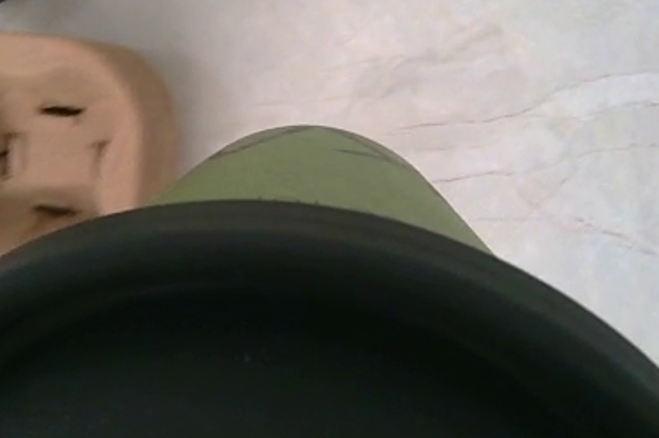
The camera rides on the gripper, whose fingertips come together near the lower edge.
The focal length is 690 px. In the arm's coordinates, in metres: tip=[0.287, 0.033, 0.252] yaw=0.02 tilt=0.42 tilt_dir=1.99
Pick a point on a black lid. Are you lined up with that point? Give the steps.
Black lid: pixel (280, 416)
Where the gripper would land: (330, 208)
Error right in the picture ≈ 0.009 m, ignoring height (the point only appears left of the landing spot because of the viewpoint)
Error up in the picture ≈ 0.020 m, ignoring height (the point only appears below the landing spot because of the viewpoint)
Picture right, in the arm's axes = (cos(yaw), sin(yaw)) = (cos(0.02), sin(0.02)) = (1.000, 0.020)
Picture up, in the arm's axes = (-sin(yaw), cos(yaw)) = (-0.020, 1.000)
Move = error right * picture right + error up * picture up = 0.009 * (1.000, 0.020) + 0.020 * (-0.020, 1.000) = (0.009, 0.020) m
Goal = tip + move = (0.287, 0.033) + (0.009, 0.020) = (0.296, 0.053) m
Length of the move = sqrt(0.009^2 + 0.020^2) = 0.022 m
Lined up (within 0.02 m)? 0.022 >= 0.02, so no
